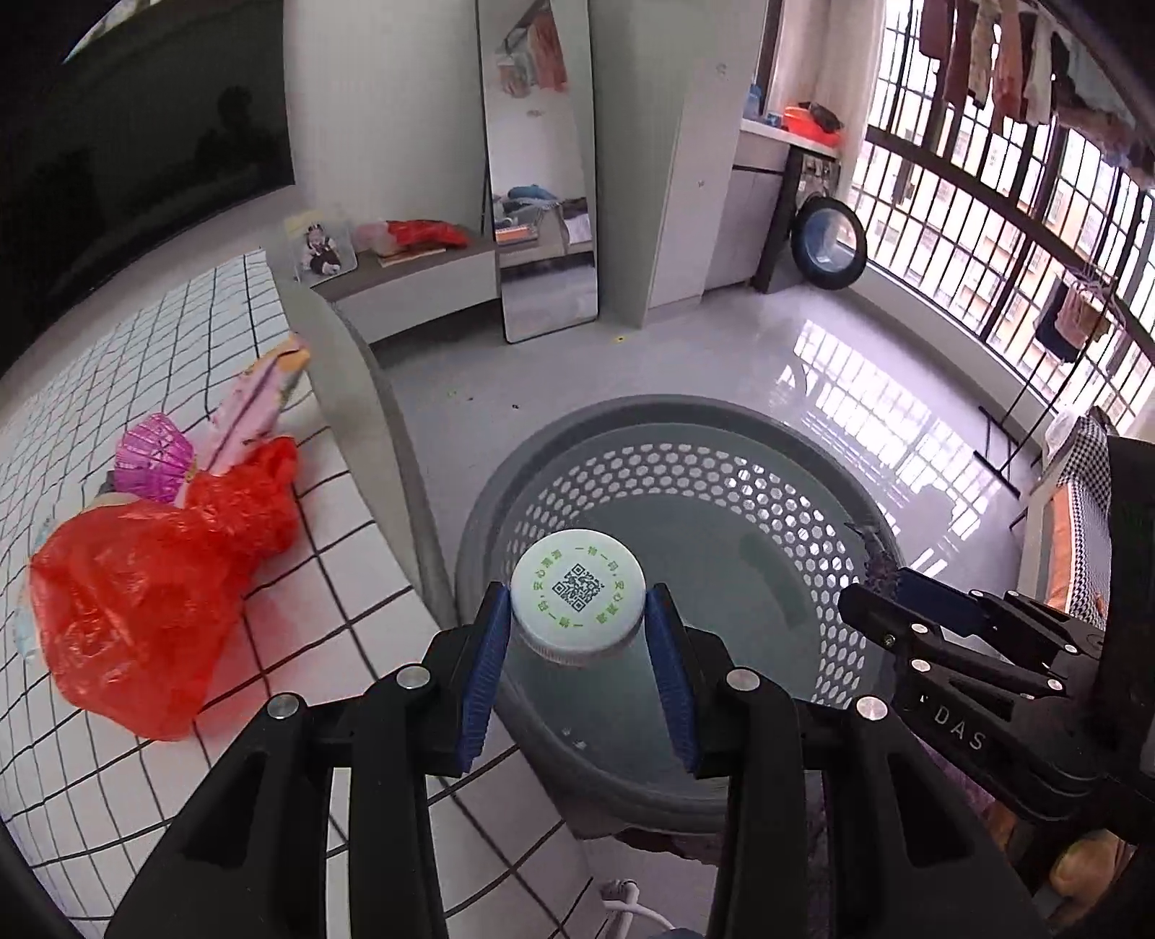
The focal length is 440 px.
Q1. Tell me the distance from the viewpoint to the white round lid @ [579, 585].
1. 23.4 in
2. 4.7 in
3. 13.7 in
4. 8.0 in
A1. 2

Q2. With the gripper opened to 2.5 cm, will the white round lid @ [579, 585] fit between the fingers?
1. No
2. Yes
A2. 1

